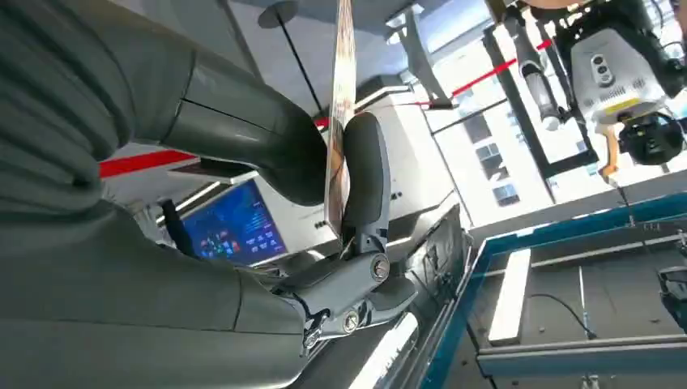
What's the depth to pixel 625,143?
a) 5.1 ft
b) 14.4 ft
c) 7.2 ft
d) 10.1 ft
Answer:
a
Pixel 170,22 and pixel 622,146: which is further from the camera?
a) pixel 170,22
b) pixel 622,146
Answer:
b
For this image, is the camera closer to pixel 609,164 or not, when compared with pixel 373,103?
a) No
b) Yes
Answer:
b
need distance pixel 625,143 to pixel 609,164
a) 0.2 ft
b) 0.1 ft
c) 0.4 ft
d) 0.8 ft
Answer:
c
